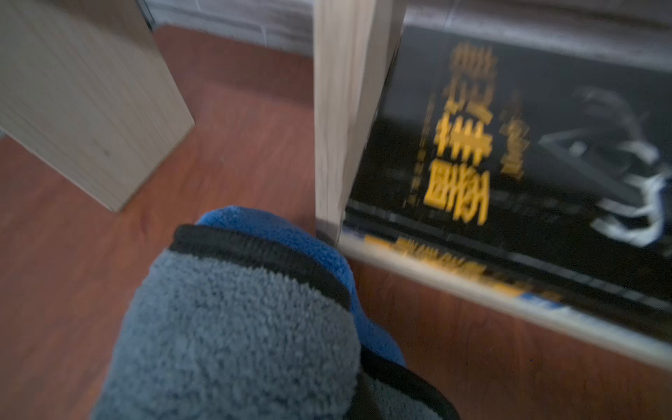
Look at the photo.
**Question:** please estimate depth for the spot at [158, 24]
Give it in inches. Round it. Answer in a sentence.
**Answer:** Looking through the camera, the spot at [158, 24] is about 19 in away.

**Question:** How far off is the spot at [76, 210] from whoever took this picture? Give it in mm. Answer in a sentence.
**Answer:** Relative to the camera, the spot at [76, 210] sits at a depth of 272 mm.

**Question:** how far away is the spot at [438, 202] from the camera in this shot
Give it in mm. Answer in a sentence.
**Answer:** Looking through the camera, the spot at [438, 202] is about 116 mm away.

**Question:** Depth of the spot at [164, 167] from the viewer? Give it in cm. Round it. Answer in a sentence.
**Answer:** In camera coordinates, the spot at [164, 167] has a depth of 31 cm.

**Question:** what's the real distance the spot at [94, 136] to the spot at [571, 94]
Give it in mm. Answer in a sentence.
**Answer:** The distance separating the spot at [94, 136] and the spot at [571, 94] is roughly 400 mm.

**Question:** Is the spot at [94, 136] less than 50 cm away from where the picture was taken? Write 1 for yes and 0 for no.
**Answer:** 1

